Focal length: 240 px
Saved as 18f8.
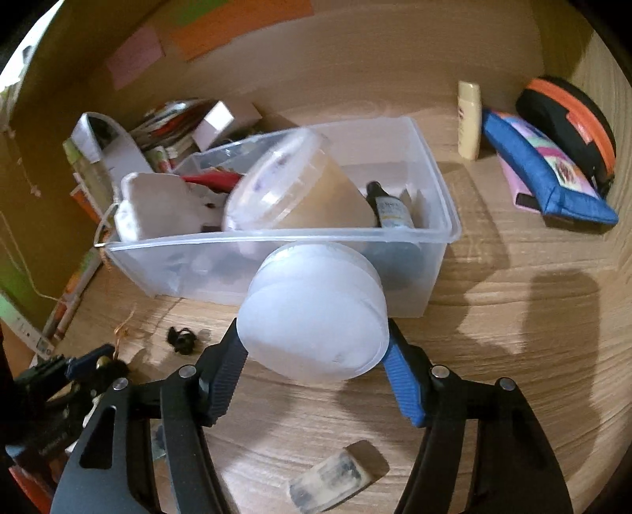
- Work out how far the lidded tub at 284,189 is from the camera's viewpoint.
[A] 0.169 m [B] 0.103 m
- [B]
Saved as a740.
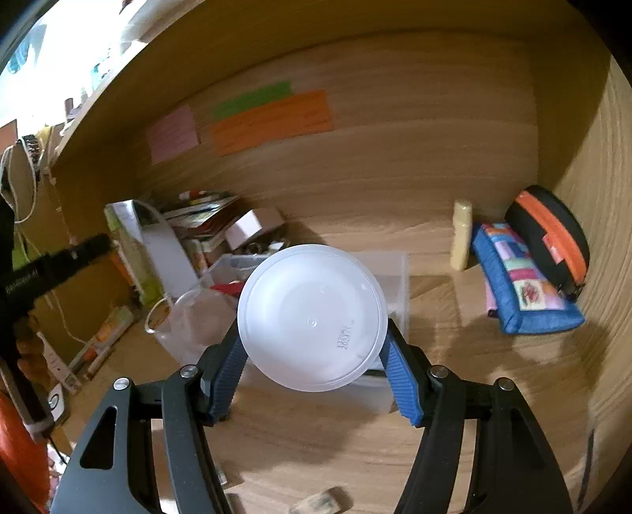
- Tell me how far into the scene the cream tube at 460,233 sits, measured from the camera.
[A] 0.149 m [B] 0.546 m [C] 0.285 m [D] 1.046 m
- [C]
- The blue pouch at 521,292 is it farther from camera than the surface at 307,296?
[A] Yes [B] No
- [A]
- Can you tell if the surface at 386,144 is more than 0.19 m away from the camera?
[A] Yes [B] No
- [A]
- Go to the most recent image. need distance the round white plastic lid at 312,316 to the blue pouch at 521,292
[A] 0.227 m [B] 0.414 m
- [A]
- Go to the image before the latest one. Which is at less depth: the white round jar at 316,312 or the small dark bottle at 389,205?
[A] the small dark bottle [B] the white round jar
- [B]
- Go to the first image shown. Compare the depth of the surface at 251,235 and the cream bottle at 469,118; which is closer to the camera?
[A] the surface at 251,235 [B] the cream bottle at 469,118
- [A]
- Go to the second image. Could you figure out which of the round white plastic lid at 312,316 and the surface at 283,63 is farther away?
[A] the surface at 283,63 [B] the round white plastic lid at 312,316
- [A]
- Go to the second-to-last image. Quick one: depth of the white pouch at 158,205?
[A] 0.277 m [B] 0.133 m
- [B]
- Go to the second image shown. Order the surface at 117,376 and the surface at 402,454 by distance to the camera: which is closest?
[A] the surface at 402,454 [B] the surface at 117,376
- [A]
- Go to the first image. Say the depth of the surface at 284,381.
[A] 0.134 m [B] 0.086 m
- [A]
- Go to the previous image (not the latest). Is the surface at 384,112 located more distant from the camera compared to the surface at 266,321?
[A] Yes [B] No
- [A]
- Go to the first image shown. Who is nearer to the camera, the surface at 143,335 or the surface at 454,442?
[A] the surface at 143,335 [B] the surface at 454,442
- [B]
